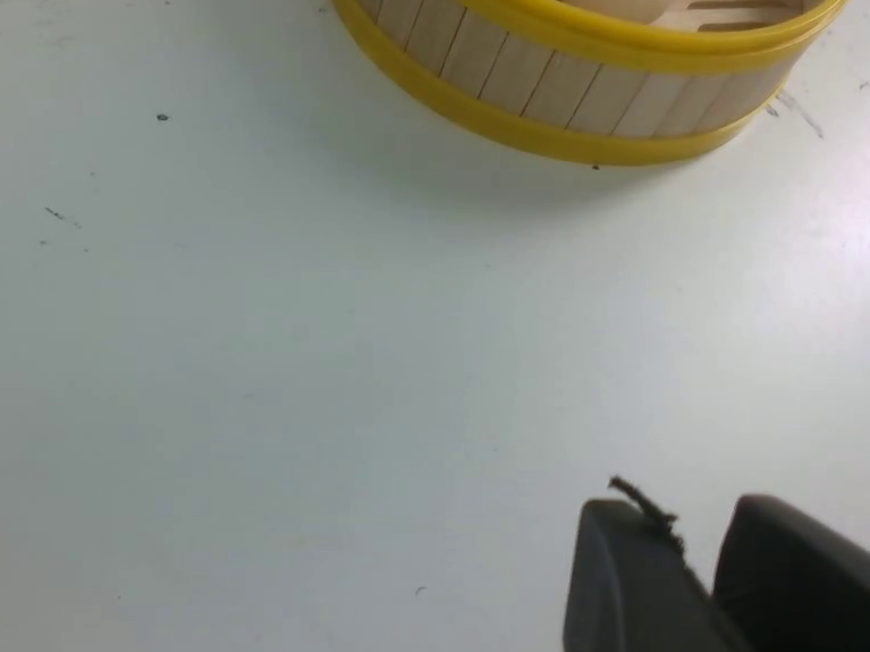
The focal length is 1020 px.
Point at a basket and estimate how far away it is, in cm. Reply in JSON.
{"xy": [592, 89], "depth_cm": 38.6}
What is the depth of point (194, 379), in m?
0.335
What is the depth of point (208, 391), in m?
0.334
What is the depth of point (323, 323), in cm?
35.7
